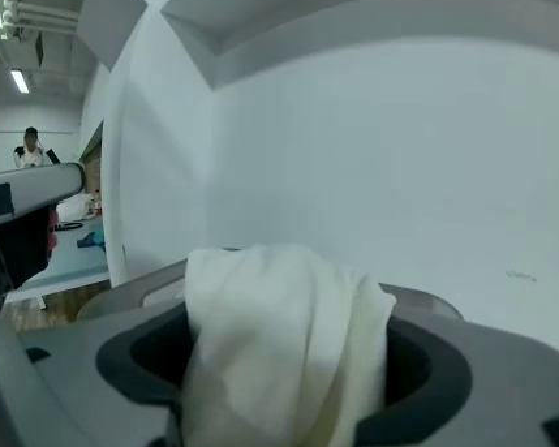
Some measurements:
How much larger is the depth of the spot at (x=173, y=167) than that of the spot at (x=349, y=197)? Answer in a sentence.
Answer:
My estimate is 11.2 centimeters.
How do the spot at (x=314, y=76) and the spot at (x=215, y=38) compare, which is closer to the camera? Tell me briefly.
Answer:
Looks like the spot at (x=314, y=76).
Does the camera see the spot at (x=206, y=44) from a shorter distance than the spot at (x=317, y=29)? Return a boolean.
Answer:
false
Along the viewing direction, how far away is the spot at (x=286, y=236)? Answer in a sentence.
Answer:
I'd say 33.2 centimeters.
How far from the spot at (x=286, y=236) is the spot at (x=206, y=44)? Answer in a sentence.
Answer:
My estimate is 47.8 centimeters.
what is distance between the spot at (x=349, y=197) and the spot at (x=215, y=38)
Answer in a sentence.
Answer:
The distance is about 49.3 centimeters.
